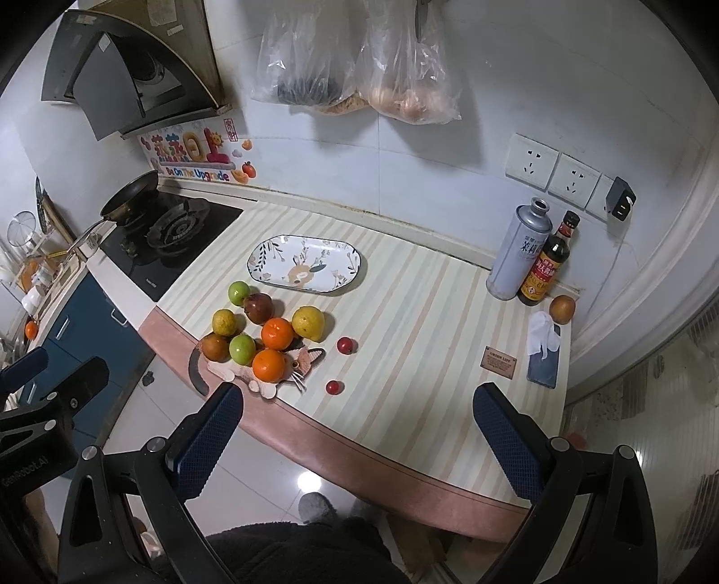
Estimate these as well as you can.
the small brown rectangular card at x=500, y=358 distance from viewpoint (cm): 47.9
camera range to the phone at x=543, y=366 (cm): 44.9
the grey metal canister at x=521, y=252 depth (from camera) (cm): 43.8
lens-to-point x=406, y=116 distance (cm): 33.3
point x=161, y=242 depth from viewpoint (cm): 69.9
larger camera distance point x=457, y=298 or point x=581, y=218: point x=457, y=298
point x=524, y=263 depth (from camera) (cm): 45.6
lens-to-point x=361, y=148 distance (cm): 52.3
